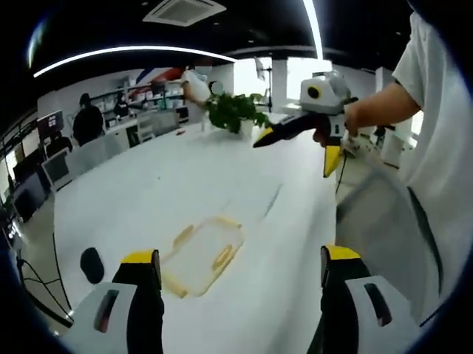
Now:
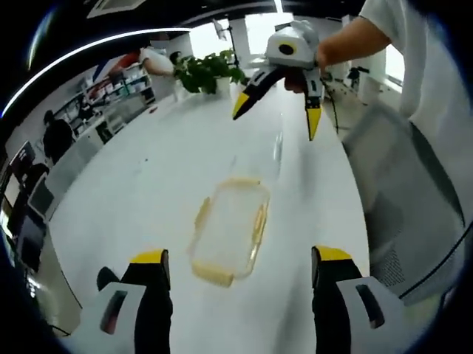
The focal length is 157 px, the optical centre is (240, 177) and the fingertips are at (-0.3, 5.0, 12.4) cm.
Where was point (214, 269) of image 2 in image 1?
[175, 282]
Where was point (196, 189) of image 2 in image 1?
[189, 215]
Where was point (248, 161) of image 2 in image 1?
[240, 205]
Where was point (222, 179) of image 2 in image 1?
[213, 215]
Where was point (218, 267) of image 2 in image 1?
[179, 281]
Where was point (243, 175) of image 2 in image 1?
[230, 216]
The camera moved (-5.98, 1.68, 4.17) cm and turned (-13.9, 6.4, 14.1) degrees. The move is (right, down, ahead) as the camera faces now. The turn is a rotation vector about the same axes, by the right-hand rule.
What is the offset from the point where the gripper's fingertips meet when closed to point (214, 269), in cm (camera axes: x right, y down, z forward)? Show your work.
Same point in image 1: (175, 282)
Lens distortion: too large to triangulate
Depth by eye ≈ 20.7 cm
Right of the camera ≈ -3.9 cm
Down from the camera ≈ 14.0 cm
From the fingertips = (right, down, depth) - fingertips = (-3.9, 14.0, 20.7) - (-0.3, 5.0, 12.4) = (-3.6, 9.0, 8.3) cm
Between the fingers? no
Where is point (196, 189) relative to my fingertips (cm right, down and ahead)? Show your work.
Same point in image 1: (189, 215)
Lens distortion: too large to triangulate
Depth by eye ≈ 32.8 cm
Right of the camera ≈ -9.5 cm
Down from the camera ≈ 2.7 cm
From the fingertips = (right, down, depth) - fingertips = (-9.5, 2.7, 32.8) - (-0.3, 5.0, 12.4) = (-9.2, -2.3, 20.4) cm
Between the fingers? no
